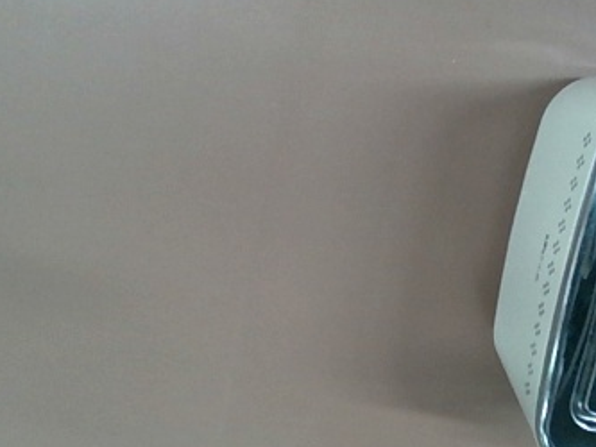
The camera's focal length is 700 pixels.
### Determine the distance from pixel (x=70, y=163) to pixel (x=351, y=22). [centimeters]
25.3 cm

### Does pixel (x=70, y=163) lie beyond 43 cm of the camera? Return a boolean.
true

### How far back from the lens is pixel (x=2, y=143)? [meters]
0.581 m

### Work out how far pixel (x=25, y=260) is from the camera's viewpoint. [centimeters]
59.8 cm

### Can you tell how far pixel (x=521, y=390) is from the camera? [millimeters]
435 mm

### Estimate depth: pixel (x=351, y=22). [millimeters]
531 mm

